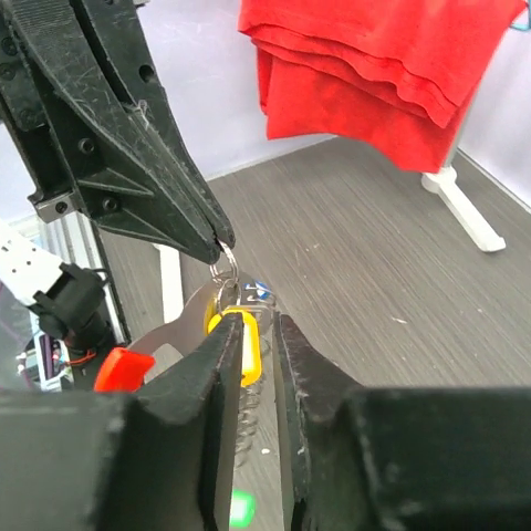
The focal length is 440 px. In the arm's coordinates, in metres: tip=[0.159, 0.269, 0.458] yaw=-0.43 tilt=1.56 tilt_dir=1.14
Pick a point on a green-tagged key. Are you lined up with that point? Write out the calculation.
Green-tagged key: at (242, 506)
Going straight down, the gripper lands: below the picture
Gap right in the picture ≈ -0.037 m
Gap up in the picture ≈ 0.027 m
Picture right, in the arm's axes = (cos(yaw), sin(yaw)) = (cos(-0.43), sin(-0.43)) = (0.909, -0.417)
Picture up, in the arm's axes = (-sin(yaw), cos(yaw)) = (0.417, 0.909)
Move = gap right × picture right + gap up × picture up = -0.037 × (0.909, -0.417) + 0.027 × (0.417, 0.909) = (-0.022, 0.040) m
New position = tip + move = (0.159, 0.269) + (-0.022, 0.040) = (0.137, 0.309) m
Length of the move = √((-0.022)² + 0.040²) = 0.046 m
Lined up (within 0.02 m)? 0.046 ≥ 0.02, so no
